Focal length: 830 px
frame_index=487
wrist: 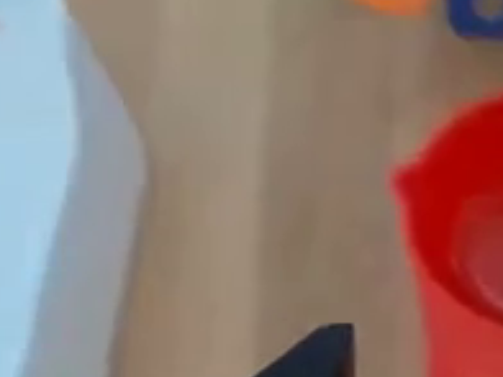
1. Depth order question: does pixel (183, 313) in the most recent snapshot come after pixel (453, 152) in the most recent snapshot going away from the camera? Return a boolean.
true
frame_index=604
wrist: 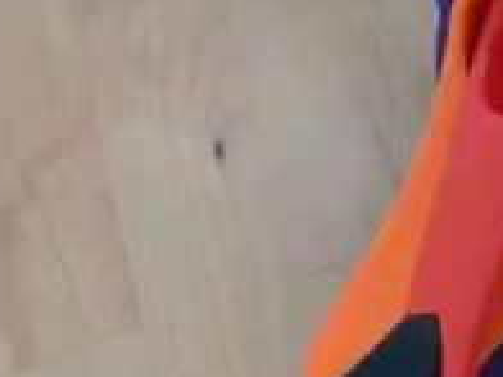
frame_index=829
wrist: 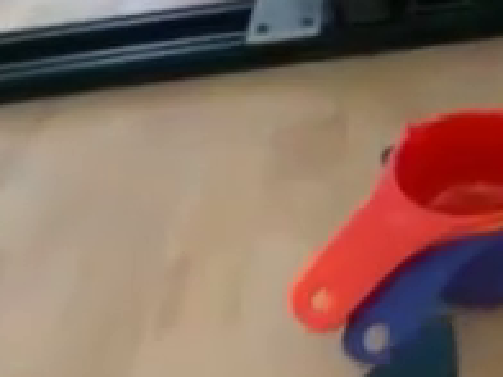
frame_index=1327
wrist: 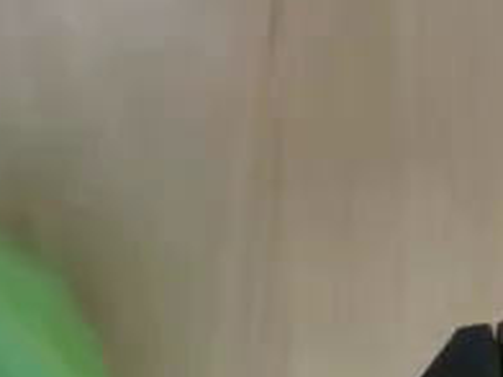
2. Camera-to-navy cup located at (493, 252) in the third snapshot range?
336 mm
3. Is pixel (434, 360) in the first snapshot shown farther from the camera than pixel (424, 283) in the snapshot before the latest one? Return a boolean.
false
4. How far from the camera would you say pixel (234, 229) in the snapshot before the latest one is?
463 mm
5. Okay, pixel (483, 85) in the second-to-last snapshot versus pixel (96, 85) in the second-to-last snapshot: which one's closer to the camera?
pixel (483, 85) in the second-to-last snapshot
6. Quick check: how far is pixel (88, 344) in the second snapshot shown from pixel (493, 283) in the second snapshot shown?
149 mm
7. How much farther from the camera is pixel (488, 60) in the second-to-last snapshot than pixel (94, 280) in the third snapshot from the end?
276 mm
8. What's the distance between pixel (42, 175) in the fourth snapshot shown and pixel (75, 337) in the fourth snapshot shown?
26 mm
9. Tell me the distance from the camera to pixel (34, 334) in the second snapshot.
252 mm
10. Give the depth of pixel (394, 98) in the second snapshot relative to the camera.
233 mm
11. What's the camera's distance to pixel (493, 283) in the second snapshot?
123 mm
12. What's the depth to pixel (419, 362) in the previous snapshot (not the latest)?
86 mm
